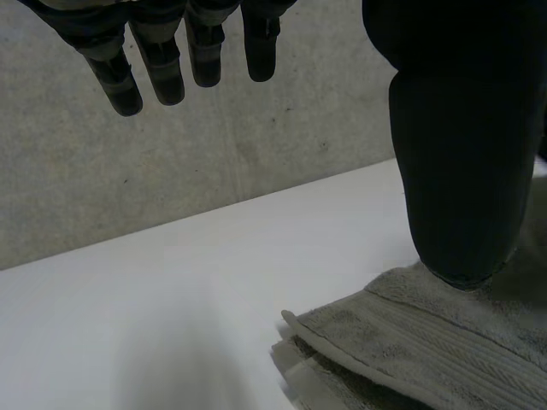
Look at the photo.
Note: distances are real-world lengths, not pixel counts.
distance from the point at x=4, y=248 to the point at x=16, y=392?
32.7 cm

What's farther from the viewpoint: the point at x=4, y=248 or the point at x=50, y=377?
the point at x=4, y=248

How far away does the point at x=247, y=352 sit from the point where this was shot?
34.4 cm

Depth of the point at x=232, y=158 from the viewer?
67.8 cm

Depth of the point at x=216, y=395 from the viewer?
30.4 cm

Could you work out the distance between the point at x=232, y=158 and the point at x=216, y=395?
46.3 cm

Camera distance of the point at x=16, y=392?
33.3 cm

